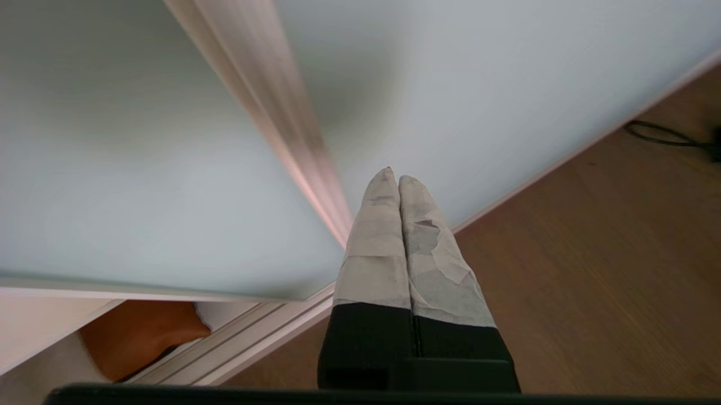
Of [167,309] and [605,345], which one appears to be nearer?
[167,309]

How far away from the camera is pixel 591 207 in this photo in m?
1.004

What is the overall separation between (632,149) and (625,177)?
90mm

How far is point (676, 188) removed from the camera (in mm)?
1015

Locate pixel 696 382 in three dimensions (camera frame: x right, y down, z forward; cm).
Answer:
(81.6, 43.9, 88.2)

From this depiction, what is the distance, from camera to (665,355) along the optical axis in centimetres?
89.8

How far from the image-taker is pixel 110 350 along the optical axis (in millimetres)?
703

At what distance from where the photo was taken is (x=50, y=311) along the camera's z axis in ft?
1.265

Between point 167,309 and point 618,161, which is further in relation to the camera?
point 618,161

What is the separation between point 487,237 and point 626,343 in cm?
42.7

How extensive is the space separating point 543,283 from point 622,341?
0.233 m

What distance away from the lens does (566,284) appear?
947mm

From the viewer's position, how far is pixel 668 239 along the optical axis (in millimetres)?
981

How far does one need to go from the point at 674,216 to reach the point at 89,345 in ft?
4.781

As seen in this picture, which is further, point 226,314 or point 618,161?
point 618,161

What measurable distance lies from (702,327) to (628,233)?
0.281 metres

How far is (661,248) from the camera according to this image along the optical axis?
97.6 cm

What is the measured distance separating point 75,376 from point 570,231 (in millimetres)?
1193

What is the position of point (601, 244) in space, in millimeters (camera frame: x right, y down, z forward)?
(646, 113, 978)

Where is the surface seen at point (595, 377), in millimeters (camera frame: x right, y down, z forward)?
(567, 427, 876)

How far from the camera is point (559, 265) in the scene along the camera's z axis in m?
0.962
